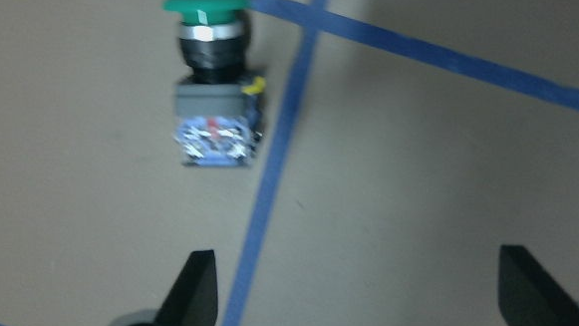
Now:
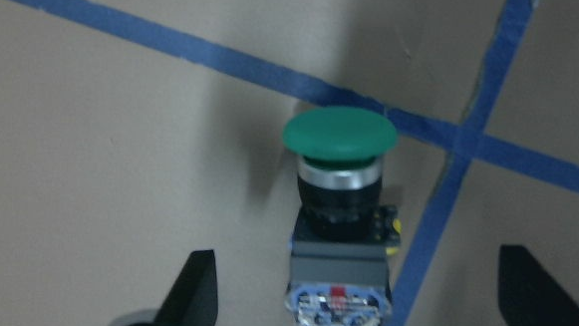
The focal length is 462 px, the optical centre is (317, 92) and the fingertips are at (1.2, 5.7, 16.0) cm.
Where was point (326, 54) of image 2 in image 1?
out of view
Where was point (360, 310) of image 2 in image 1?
[229, 138]
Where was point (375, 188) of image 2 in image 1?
[238, 44]
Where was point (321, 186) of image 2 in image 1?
[193, 39]
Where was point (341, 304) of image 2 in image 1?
[215, 134]
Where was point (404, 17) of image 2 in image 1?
out of view
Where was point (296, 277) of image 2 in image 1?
[181, 114]
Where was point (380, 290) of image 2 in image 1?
[242, 120]
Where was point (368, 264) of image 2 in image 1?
[232, 100]
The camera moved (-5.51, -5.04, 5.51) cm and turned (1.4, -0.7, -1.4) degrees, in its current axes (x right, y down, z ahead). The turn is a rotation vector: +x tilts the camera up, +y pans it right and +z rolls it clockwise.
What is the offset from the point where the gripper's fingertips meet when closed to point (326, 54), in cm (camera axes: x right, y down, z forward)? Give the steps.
In image 1: out of view, so can't triangulate
Depth ≈ 17.5 cm
Right of the camera = (x - centre x) · depth / focal length = (326 - 317) · 17.5 / 462 = 0.3 cm
Down from the camera = (y - centre y) · depth / focal length = (54 - 92) · 17.5 / 462 = -1.4 cm
From the fingertips = (right, down, depth) - fingertips = (0.3, -1.4, 17.5) - (1.2, 5.7, 16.0) = (-0.9, -7.1, 1.5) cm
Is that point where the fingertips would close? no
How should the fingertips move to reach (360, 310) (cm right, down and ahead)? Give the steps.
In image 1: (229, 138)
Lens distortion: small
With the camera's turn undone = (229, 138) rotated by (-1.4, 0.7, 1.4) degrees = (233, 147)
Parallax in y = 147 - 310 = -163 px
Pixels from centre = 147 - 92 = 55 px
Depth = (focal length · move down - pixels from centre · move ahead) / parallax = (462 · (-5.04) - 55 · 5.51) / (-163) = (-2328.48 - 303.05) / (-163) = -2631.53 / (-163) = 16.1 cm
Right of the camera = (x - centre x) · depth / focal length = (360 - 317) · 16.1 / 462 = 1.5 cm
Down from the camera = (y - centre y) · depth / focal length = (310 - 92) · 16.1 / 462 = 7.6 cm
From the fingertips = (right, down, depth) - fingertips = (1.5, 7.6, 16.1) - (1.2, 5.7, 16.0) = (0.3, 1.9, 0.1) cm
Is that point where the fingertips would close? no
